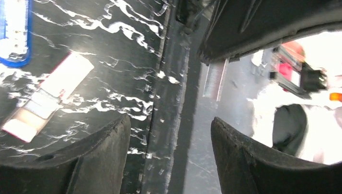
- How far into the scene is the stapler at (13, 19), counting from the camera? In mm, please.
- 242 millimeters
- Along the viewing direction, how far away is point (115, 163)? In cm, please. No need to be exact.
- 11 centimeters
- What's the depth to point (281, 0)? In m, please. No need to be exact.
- 0.12 meters
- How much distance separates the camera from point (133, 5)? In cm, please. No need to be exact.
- 38 centimeters
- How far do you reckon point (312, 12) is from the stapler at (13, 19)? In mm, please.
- 298 millimeters
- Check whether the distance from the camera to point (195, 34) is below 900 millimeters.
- yes
